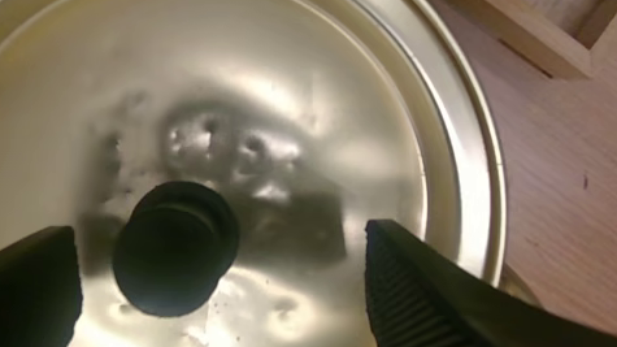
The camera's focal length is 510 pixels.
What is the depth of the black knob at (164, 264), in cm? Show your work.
Actual size ~ 3.1 cm
Edges: (137, 307), (212, 192)
Size in the image = sqrt((212 - 137)**2 + (307 - 192)**2) = 137 px
Depth = focal length * actual size / size in the image = 510 * 3.1 / 137 = 11.5 cm
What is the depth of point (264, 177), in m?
0.14
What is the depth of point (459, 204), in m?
0.14
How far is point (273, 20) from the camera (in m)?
0.13
